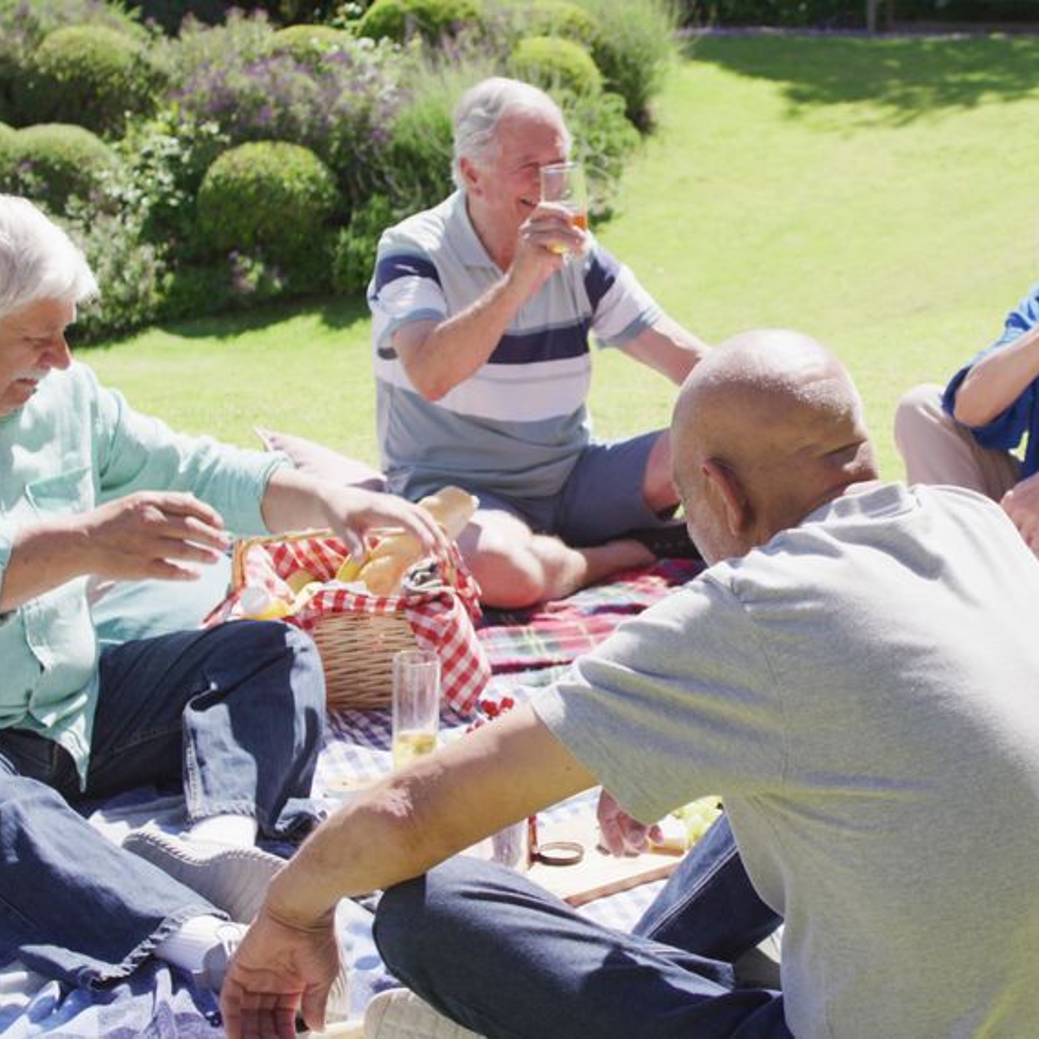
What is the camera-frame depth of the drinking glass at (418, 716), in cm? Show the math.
Edges: (416, 648), (412, 763)
Physical span across the view ≈ 25.3 cm
Span in the image = √((416 − 412)² + (763 − 648)²) = 115 px
Focal length ≈ 1890 px
Depth = focal length × physical span / span in the image = 1890 × 25.3 / 115 = 415.8 cm
